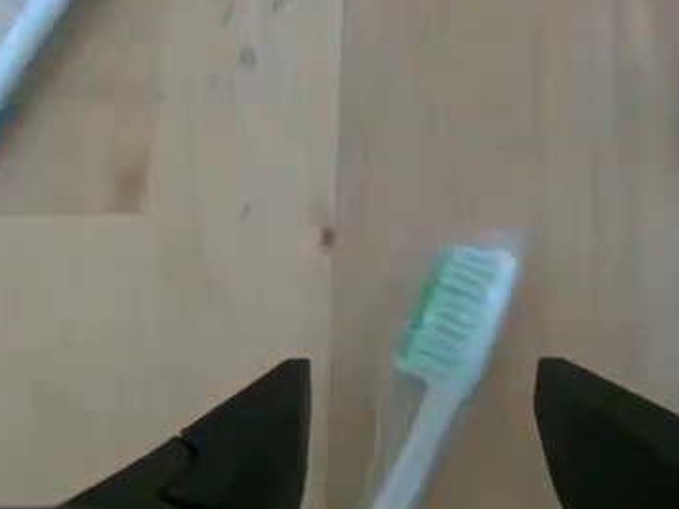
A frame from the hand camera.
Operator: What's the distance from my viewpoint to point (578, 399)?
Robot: Maybe 86 millimeters.
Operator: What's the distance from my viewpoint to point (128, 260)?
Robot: Maybe 140 millimeters.
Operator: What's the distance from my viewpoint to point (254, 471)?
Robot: Maybe 71 millimeters.
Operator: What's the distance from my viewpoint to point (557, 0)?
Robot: Maybe 135 millimeters.
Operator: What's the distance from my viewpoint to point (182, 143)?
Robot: Maybe 143 millimeters.
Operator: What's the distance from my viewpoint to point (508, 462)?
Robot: Maybe 122 millimeters.
